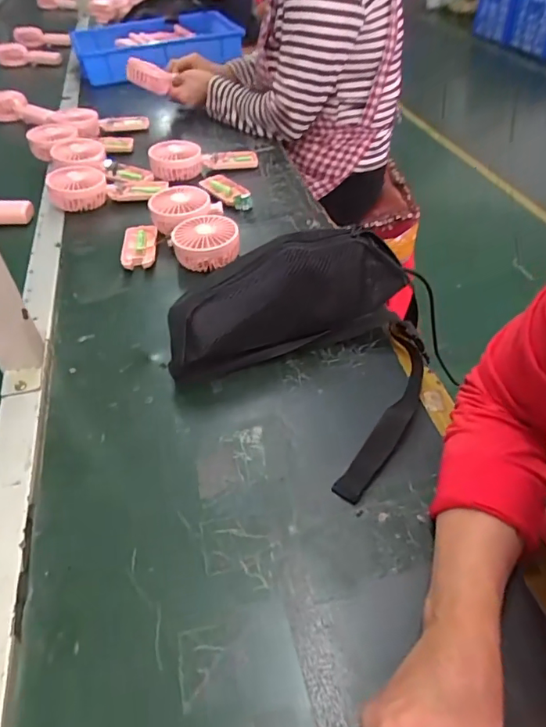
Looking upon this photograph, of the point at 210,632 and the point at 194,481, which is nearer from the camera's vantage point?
the point at 210,632

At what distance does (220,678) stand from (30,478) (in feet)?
0.780

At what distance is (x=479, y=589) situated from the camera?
31.3cm

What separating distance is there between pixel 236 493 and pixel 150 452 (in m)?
0.095

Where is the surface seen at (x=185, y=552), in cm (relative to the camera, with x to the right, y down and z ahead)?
(-7.0, 15.2, 39.9)

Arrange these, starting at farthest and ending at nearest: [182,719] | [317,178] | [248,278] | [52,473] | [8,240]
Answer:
[317,178]
[8,240]
[248,278]
[52,473]
[182,719]

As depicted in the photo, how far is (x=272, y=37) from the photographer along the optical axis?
899 millimetres

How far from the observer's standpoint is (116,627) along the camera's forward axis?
1.187 feet

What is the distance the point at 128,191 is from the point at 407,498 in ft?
2.076

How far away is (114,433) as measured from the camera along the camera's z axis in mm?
485

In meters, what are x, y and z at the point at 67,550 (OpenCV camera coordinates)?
(-0.167, 0.152, 0.403)

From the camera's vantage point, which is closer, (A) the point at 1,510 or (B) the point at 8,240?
(A) the point at 1,510

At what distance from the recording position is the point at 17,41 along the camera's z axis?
4.775ft

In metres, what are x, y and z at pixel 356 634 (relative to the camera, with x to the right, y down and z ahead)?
(0.059, 0.191, 0.350)

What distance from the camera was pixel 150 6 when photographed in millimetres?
1385

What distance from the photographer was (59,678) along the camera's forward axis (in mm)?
338

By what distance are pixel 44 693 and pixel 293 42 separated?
0.943m

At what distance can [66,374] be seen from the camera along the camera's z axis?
54.4cm

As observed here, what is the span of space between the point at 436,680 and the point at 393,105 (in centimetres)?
99.4

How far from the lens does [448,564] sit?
1.103 ft

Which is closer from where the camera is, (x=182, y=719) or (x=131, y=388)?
(x=182, y=719)

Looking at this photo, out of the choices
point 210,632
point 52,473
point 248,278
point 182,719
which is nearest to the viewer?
point 182,719

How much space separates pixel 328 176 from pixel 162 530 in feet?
2.696
